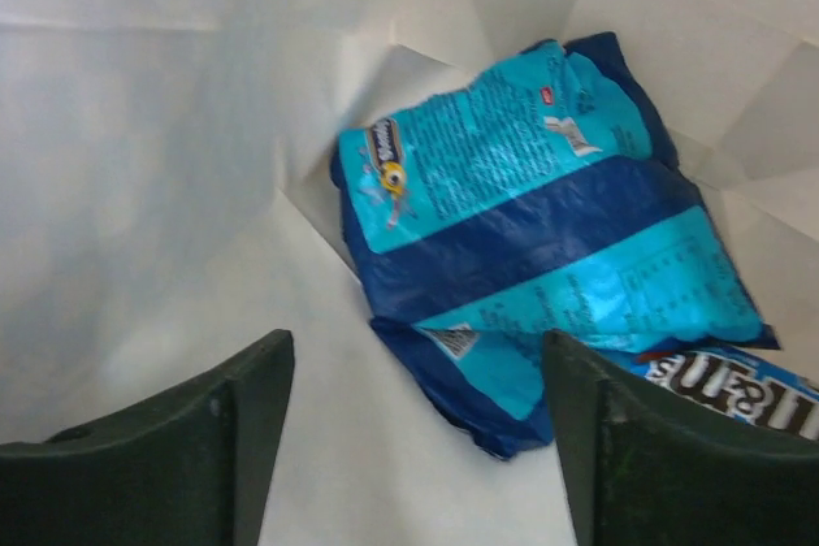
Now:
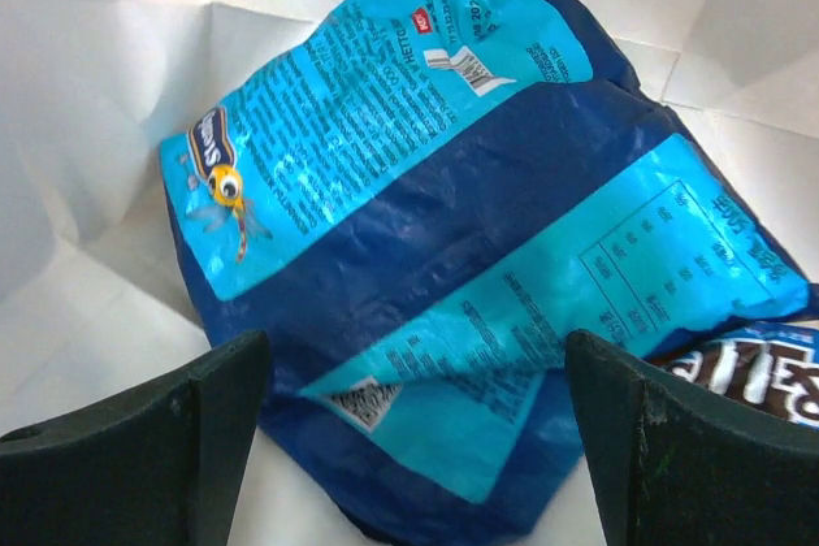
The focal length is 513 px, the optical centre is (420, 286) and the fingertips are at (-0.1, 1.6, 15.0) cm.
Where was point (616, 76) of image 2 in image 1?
[666, 158]
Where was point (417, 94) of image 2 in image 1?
[537, 145]
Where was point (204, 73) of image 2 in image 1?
[374, 91]
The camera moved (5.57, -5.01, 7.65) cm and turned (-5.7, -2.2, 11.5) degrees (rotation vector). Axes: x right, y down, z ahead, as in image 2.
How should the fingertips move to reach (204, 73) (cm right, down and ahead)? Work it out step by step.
Same point in image 1: (374, 91)
Lens distortion: small
Without the rotation = (374, 91) rotated by (5.7, 2.2, -11.5) degrees = (348, 43)
Shift in x = 348 - 204 = 144 px
Pixels from centre = 348 - 420 = -72 px
Depth = (focal length · move right - pixels from centre · move ahead) / shift = (513 · 5.57 - (-72) · 7.65) / 144 = (2857.41 - (-550.8)) / 144 = 3408.21 / 144 = 23.7 cm
Right of the camera ≈ -10.1 cm
Down from the camera ≈ -10.0 cm
Offset = (right, down, depth) - fingertips = (-10.1, -10.0, 23.7) - (-0.1, 1.6, 15.0) = (-10.0, -11.6, 8.7) cm
If I closed now, would that point be between the fingertips? no
